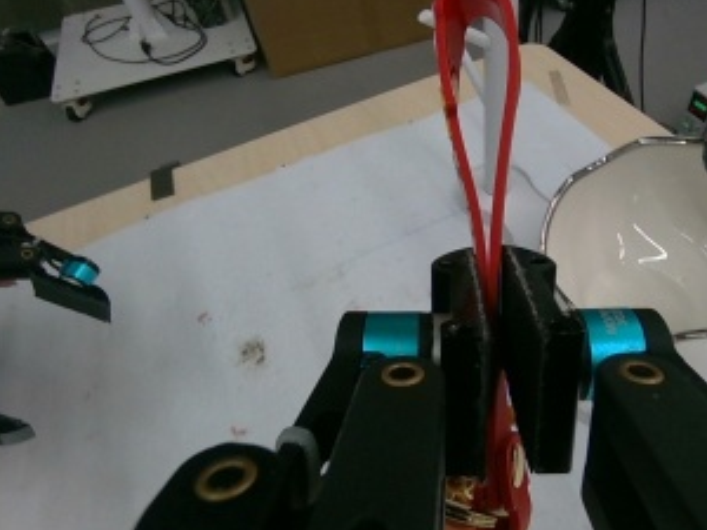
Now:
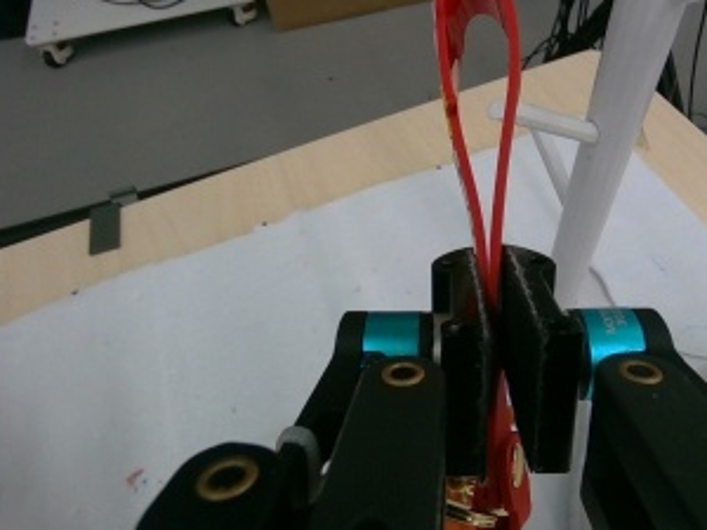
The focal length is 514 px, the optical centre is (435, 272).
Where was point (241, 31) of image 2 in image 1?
[242, 80]
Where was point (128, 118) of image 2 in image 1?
[143, 159]
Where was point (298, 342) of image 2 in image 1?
[312, 233]
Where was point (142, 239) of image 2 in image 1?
[190, 188]
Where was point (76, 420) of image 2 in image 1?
[156, 290]
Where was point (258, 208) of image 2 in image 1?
[276, 162]
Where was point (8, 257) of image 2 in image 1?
[90, 207]
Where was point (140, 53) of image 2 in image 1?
[151, 103]
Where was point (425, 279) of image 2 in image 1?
[402, 190]
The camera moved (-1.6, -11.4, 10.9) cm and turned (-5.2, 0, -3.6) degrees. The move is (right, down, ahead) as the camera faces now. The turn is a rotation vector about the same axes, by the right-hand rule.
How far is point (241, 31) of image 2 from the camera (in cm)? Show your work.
Match in image 1: (242, 80)
Lens distortion: small
Without the rotation = (242, 80) rotated by (5.2, 0, 3.6) degrees = (249, 12)
Disparity in y = 12 - 31 = -19 px
Pixels from centre = 12 - 272 = -260 px
Depth = (focal length × move down - pixels from centre × move ahead) / disparity = (514 × (-11.4) - (-260) × 10.9) / (-19) = (-5859.6 - (-2834)) / (-19) = -3025.6 / (-19) = 159.2 cm
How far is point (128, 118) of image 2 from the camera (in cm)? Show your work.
Match in image 1: (143, 159)
Lens distortion: small
Without the rotation = (143, 159) rotated by (5.2, 0, 3.6) degrees = (145, 90)
Disparity in y = 90 - 118 = -28 px
Pixels from centre = 90 - 272 = -182 px
Depth = (focal length × move down - pixels from centre × move ahead) / disparity = (514 × (-11.4) - (-182) × 10.9) / (-28) = (-5859.6 - (-1983.8)) / (-28) = -3875.8 / (-28) = 138.4 cm
